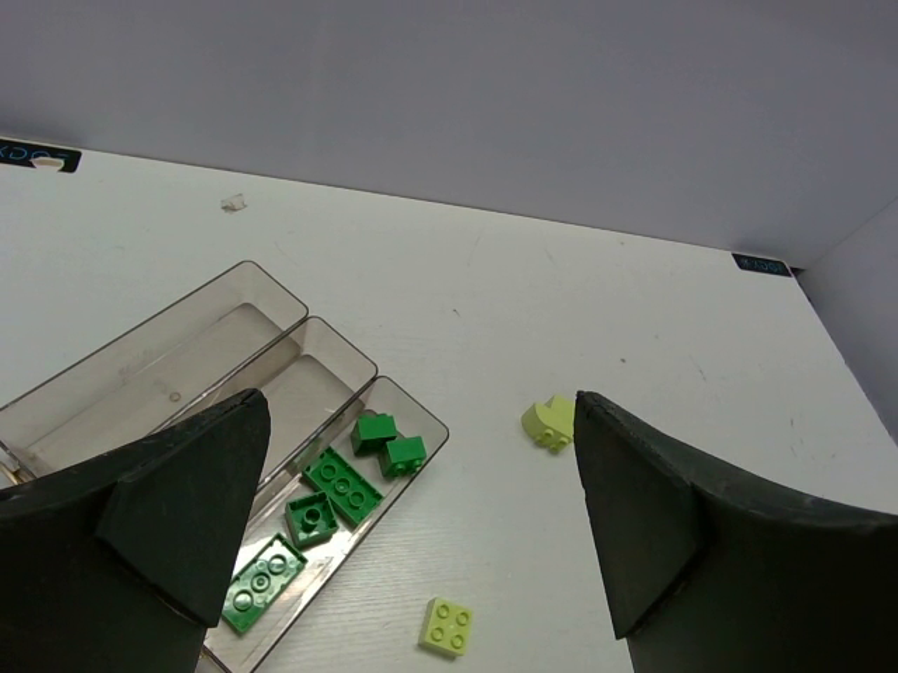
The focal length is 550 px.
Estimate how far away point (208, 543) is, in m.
0.112
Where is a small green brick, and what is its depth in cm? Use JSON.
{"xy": [403, 456], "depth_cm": 45.4}
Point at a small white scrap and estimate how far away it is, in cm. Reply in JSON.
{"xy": [232, 204], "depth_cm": 59.0}
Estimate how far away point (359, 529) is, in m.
0.443
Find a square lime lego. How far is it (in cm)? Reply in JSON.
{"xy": [446, 623], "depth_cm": 40.8}
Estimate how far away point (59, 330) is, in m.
0.459
